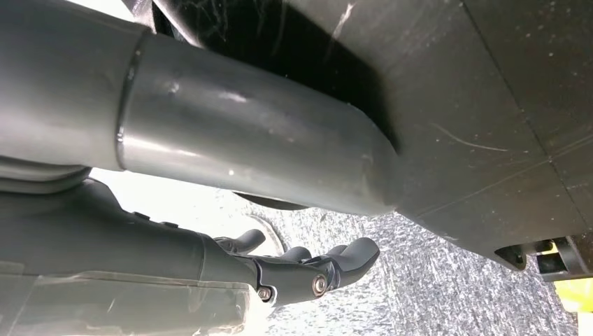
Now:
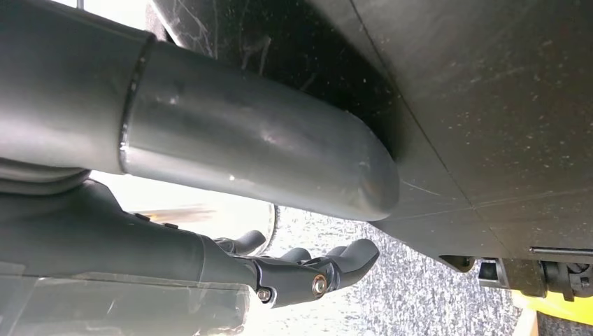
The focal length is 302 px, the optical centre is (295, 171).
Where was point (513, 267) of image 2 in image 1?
[587, 244]
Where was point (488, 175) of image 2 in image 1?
[574, 101]
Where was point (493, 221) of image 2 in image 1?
[572, 176]
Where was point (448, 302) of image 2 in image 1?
[493, 321]
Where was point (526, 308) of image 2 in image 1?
[580, 311]
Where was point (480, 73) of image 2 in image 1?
out of view
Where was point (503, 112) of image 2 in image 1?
out of view
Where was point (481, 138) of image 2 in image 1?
[570, 40]
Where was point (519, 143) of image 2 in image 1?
out of view
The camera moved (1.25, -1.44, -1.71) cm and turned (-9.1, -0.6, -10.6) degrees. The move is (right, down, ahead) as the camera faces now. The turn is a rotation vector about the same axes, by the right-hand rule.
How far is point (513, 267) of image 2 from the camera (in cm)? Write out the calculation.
In image 1: (587, 244)
Lens distortion: small
With the camera's turn undone = (587, 244) rotated by (9.1, 0.6, 10.6) degrees = (568, 246)
Parallax in x = 568 - 513 = 55 px
Pixels from centre = 568 - 295 = 273 px
Depth = (focal length * move right - pixels from centre * move ahead) / parallax = (302 * 1.25 - 273 * (-1.71)) / 55 = (377.5 - (-466.83)) / 55 = 844.33 / 55 = 15.4 cm
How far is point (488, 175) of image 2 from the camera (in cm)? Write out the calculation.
In image 1: (574, 101)
Lens distortion: small
With the camera's turn undone = (574, 101) rotated by (9.1, 0.6, 10.6) degrees = (604, 104)
Parallax in x = 604 - 488 = 116 px
Pixels from centre = 604 - 295 = 309 px
Depth = (focal length * move right - pixels from centre * move ahead) / parallax = (302 * 1.25 - 309 * (-1.71)) / 116 = (377.5 - (-528.39)) / 116 = 905.89 / 116 = 7.8 cm
